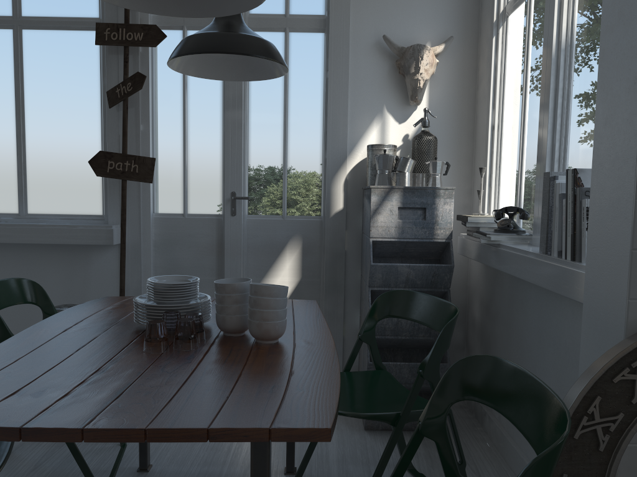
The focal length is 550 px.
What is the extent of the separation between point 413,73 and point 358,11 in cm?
61

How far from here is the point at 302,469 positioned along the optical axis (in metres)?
2.76

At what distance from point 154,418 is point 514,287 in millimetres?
2316

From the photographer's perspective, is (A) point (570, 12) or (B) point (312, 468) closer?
(A) point (570, 12)

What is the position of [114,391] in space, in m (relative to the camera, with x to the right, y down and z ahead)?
(-0.54, 0.38, 1.46)

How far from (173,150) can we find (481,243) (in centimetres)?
224

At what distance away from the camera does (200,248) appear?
402 centimetres

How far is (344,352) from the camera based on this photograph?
405cm

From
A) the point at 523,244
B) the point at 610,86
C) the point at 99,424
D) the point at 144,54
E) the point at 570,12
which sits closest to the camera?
the point at 99,424

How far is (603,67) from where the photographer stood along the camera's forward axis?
1.80m

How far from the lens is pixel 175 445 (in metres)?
3.18

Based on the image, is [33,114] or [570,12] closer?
[570,12]

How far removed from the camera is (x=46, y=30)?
12.8 ft

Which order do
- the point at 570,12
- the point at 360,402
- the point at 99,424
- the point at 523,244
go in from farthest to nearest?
the point at 523,244, the point at 570,12, the point at 360,402, the point at 99,424

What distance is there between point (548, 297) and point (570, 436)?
1148 millimetres

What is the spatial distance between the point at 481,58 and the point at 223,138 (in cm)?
188

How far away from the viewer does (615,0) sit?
173cm

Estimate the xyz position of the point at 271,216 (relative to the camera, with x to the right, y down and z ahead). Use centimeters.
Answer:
(-34, -23, 401)

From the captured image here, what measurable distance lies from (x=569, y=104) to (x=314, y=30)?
6.50ft

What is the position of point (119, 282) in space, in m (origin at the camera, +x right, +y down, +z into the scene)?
(-1.35, 0.23, 3.74)

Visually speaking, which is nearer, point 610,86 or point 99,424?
point 99,424

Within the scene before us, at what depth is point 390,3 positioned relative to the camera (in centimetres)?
382

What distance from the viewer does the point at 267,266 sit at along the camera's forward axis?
4035mm
